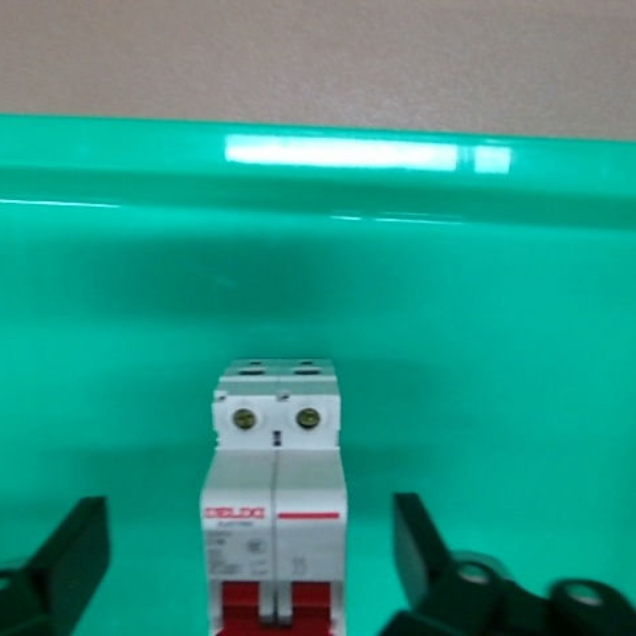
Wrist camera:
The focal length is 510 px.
Looking at this photo, what's the depth of the breaker in cm? A rough figure will do. Digits only.
Answer:
12
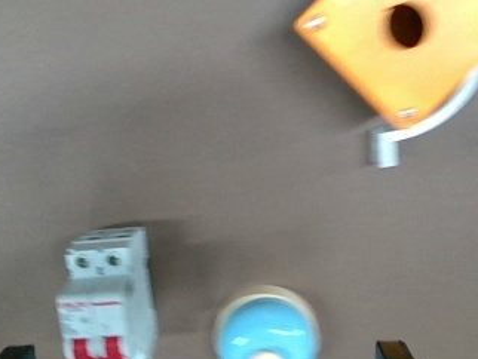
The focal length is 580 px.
Looking at this photo, what's the depth of the circuit breaker at column 107, row 300 in cm? A rough figure will do. Digits only.
Answer:
30
